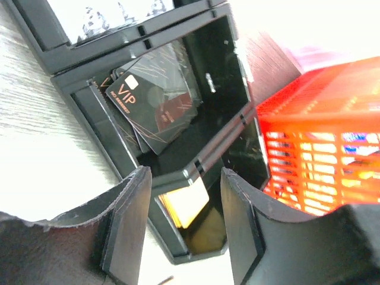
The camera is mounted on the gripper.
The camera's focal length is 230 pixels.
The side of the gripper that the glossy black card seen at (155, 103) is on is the left.
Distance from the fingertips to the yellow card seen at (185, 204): 6 in.
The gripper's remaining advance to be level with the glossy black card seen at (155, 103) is 4 in.
